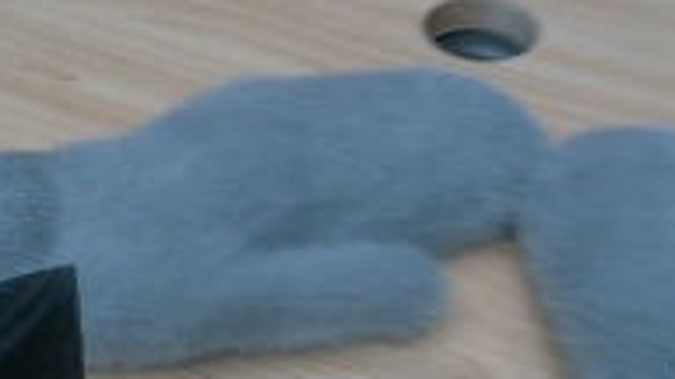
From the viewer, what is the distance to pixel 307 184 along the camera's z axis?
0.23m

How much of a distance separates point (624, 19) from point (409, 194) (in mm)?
169

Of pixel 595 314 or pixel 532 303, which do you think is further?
pixel 532 303

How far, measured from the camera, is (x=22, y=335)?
0.08 m

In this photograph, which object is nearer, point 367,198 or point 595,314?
point 595,314

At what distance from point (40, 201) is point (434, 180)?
12.1 centimetres

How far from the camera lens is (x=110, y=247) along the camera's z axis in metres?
0.22

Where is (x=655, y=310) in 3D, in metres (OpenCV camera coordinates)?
(0.082, 0.032, 0.197)

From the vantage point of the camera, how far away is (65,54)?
33.7 cm

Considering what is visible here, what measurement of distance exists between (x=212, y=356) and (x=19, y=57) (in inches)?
7.24

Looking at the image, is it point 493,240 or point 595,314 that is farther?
point 493,240

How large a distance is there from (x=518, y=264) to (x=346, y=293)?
6.4 cm

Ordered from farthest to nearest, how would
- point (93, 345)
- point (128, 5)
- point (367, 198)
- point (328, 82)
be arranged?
1. point (128, 5)
2. point (328, 82)
3. point (367, 198)
4. point (93, 345)

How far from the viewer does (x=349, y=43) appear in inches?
13.31

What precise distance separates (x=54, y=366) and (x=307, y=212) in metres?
0.15

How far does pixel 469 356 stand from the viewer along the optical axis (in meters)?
0.22

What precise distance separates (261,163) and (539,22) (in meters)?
0.17

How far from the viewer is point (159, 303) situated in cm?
20.8

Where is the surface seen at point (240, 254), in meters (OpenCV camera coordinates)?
(-0.028, 0.019, 0.219)

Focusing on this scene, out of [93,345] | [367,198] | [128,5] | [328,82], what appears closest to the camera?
[93,345]

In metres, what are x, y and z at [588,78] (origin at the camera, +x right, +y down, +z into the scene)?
(0.101, -0.044, 0.319)

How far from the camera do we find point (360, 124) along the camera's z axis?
9.95 inches

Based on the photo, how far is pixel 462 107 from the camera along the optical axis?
0.26 m
